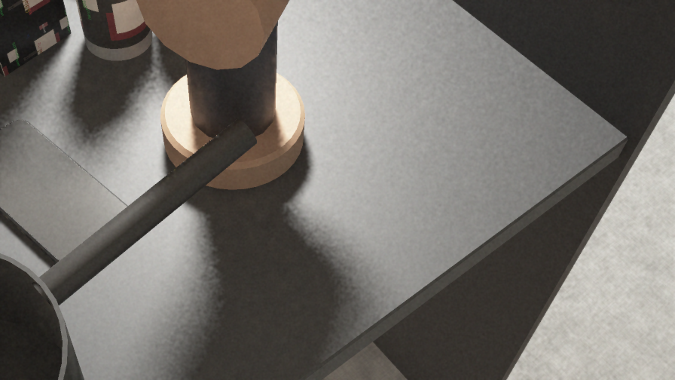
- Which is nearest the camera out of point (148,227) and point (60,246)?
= point (148,227)
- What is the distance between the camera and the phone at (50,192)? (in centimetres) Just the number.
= 65.7
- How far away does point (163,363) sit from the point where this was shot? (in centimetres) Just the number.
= 58.7
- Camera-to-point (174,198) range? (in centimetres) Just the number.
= 54.2
